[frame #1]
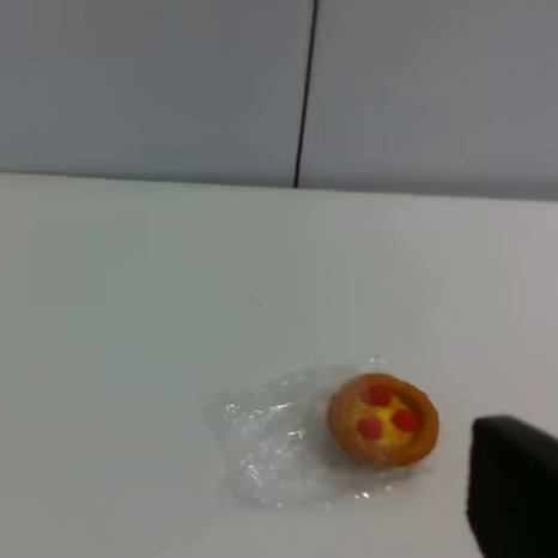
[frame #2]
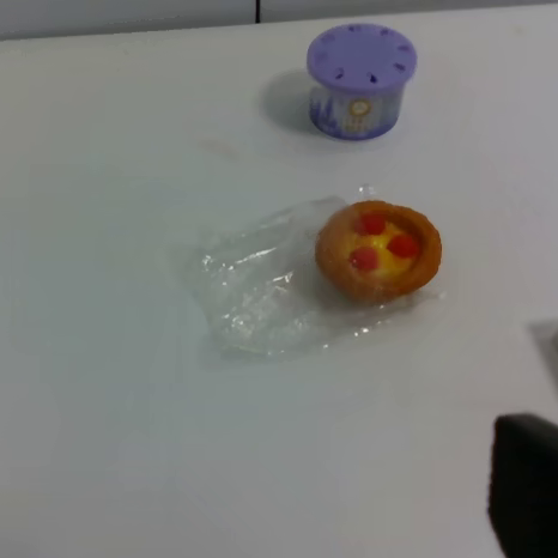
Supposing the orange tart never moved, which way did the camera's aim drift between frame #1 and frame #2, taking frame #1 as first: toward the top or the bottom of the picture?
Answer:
The bottom
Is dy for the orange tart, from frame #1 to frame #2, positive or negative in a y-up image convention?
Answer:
Positive
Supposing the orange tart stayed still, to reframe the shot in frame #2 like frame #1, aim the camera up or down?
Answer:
Up
